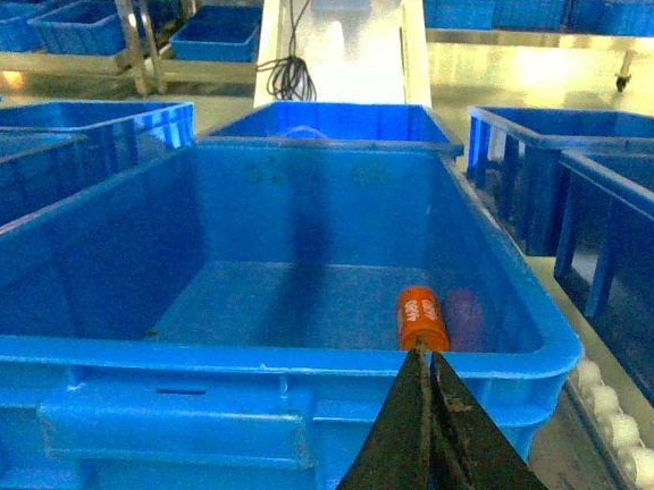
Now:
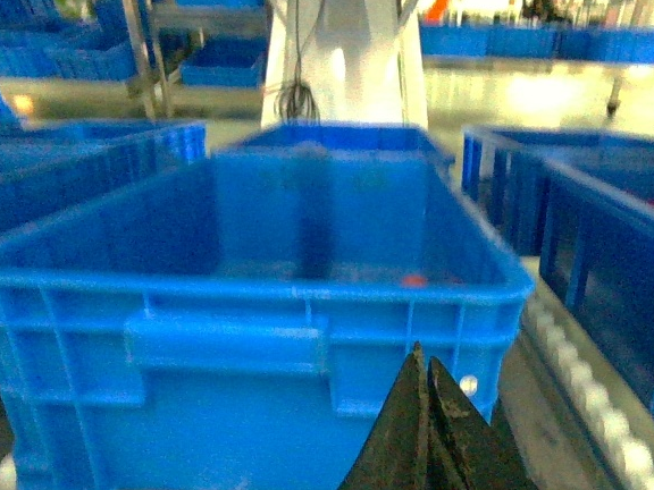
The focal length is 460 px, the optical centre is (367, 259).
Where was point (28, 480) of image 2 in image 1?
out of view
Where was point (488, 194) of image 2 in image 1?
[497, 182]
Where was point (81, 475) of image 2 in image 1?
out of view
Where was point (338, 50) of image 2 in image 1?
[336, 23]
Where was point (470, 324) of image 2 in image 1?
[497, 398]
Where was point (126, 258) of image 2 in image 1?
[85, 274]
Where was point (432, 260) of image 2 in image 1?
[437, 265]
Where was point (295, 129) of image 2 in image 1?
[289, 111]
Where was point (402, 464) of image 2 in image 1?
on the gripper
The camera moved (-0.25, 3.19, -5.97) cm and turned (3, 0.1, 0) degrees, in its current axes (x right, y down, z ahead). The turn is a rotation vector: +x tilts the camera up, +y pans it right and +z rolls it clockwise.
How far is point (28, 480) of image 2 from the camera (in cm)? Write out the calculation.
In image 1: out of view, so can't triangulate
Depth ≈ 29.3 cm
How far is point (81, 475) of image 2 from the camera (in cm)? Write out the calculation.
In image 1: out of view, so can't triangulate
Depth ≈ 28.9 cm
